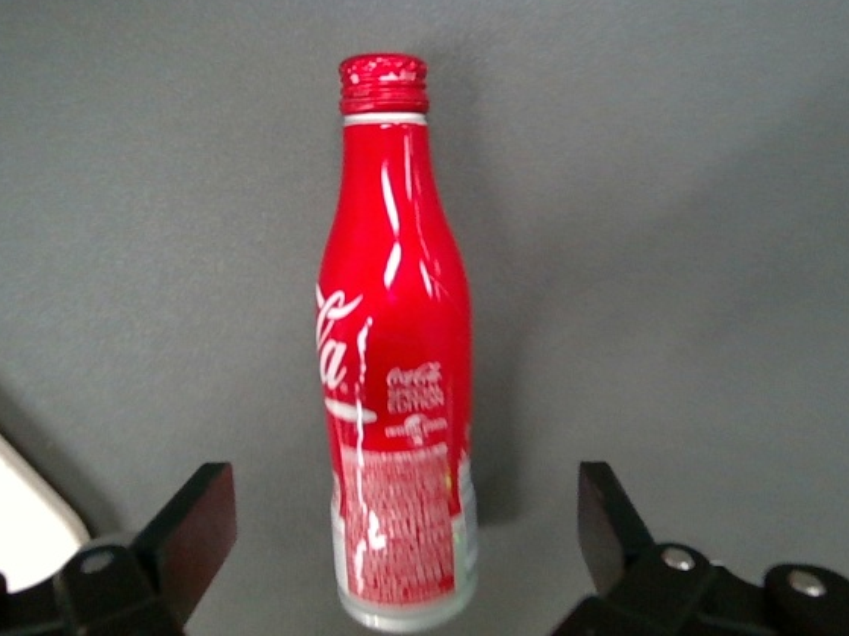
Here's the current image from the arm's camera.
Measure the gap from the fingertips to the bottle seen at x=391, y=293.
2.0 in.
